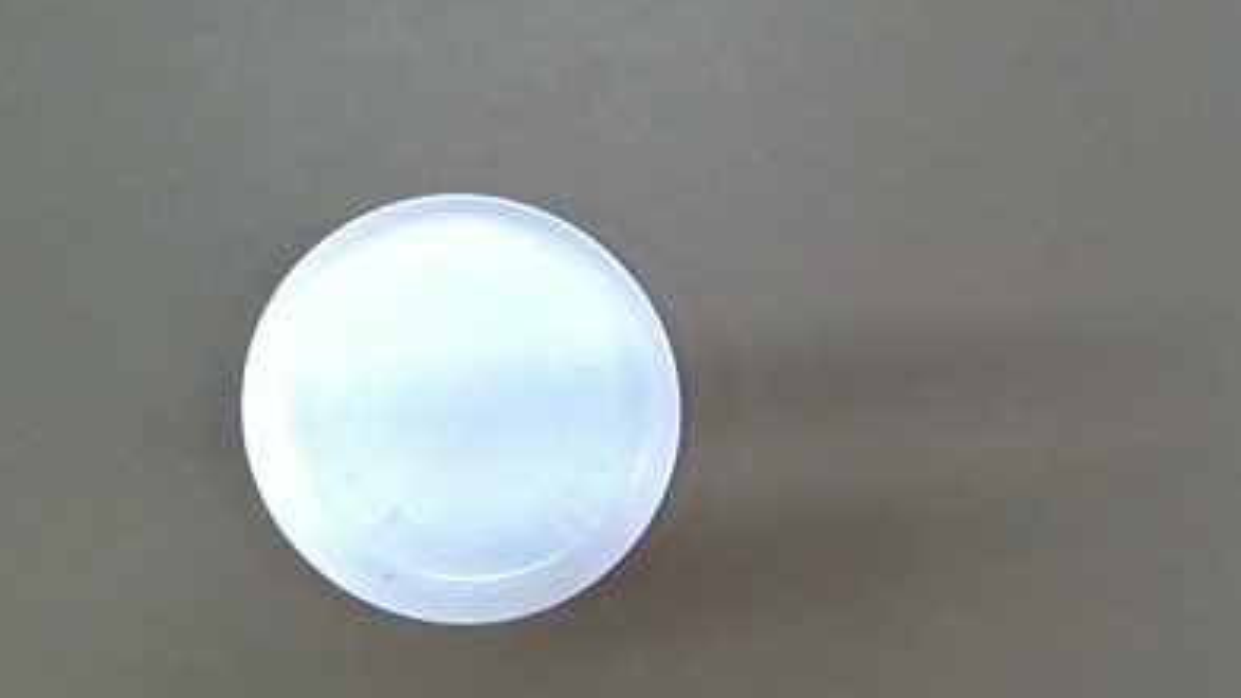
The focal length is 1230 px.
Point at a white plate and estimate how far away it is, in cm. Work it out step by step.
Position in the image: (464, 375)
Edge pixels: (247, 378), (677, 440)
Span in pixels = sqrt((677 - 247)^2 + (440 - 378)^2) = 434 px
Physical span ≈ 18.4 cm
Depth = focal length * physical span / span in pixels = 1230 * 18.4 / 434 = 52.1 cm
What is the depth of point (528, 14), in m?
0.518
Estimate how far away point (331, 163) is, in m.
0.522
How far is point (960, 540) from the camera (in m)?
0.554
